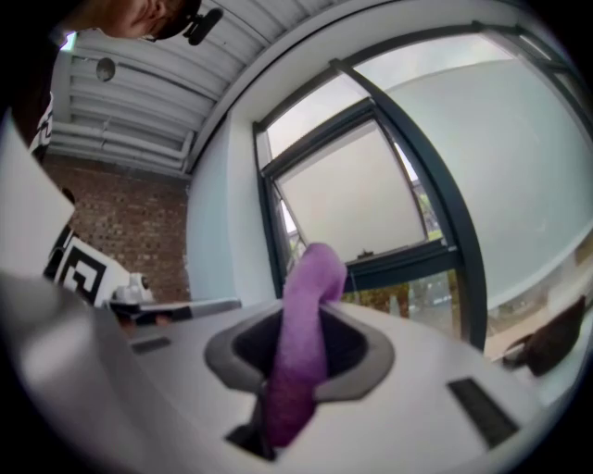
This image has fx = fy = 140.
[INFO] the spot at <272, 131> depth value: 1.065 m
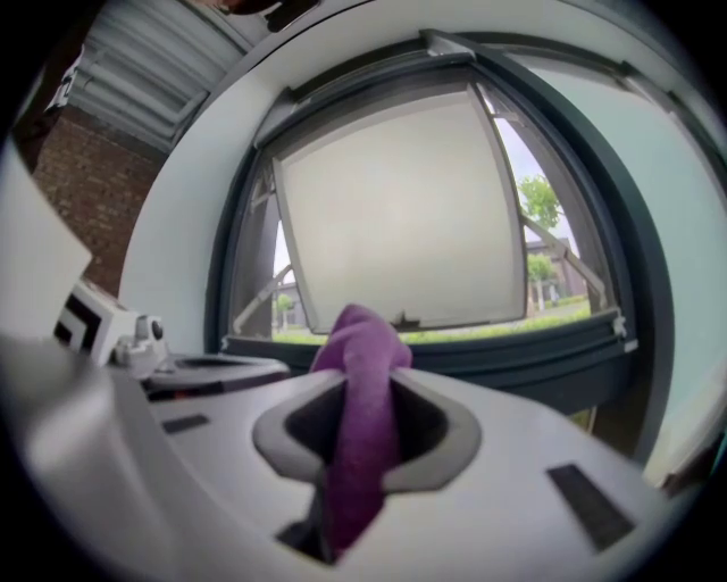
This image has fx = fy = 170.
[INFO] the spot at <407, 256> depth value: 0.496 m
